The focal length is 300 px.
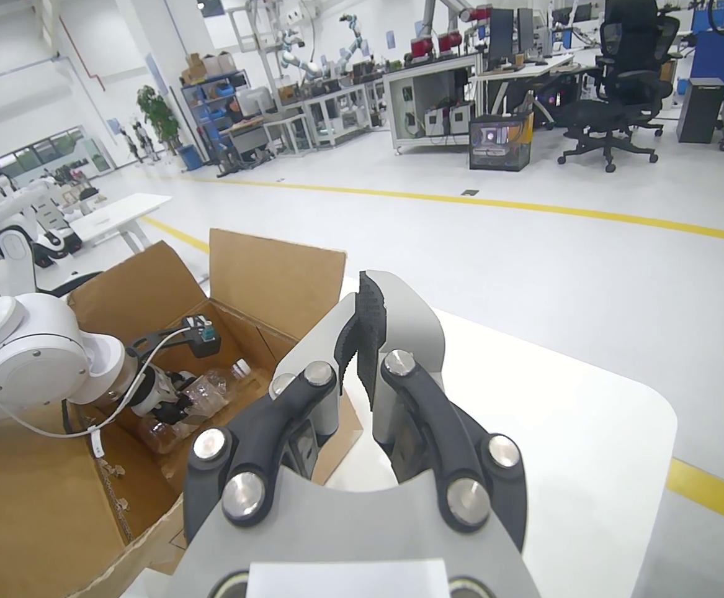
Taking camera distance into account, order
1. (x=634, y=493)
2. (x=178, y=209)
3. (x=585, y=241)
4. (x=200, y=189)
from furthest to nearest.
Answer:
(x=200, y=189), (x=178, y=209), (x=585, y=241), (x=634, y=493)

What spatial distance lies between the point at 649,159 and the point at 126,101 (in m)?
7.886

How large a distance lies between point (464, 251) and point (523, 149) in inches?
55.05

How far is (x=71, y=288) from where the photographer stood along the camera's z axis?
1759 mm

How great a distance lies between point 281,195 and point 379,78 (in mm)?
2922

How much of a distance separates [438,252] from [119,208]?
84.93 inches

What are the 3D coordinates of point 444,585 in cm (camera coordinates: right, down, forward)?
(1.4, 4.8, 4.7)

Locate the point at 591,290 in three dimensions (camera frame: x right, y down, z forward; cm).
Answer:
(105.4, -3.2, 133.3)

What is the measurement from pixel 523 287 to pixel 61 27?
8.256m

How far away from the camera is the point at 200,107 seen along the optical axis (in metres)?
4.644

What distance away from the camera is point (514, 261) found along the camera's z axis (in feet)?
5.316

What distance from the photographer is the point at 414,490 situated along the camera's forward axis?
61 millimetres

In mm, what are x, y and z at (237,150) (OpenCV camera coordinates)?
(-1975, -2302, 4592)

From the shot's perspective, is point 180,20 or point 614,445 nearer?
point 614,445

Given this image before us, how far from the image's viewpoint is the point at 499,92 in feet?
8.228

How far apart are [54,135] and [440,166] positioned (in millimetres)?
6721

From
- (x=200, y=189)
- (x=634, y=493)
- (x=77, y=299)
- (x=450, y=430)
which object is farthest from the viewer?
(x=200, y=189)

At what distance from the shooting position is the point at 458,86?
318.6cm

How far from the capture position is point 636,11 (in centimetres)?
184.0

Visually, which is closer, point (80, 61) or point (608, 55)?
point (608, 55)

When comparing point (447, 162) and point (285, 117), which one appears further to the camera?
point (285, 117)

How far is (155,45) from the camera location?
3992 millimetres

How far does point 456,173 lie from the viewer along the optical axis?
8.972ft
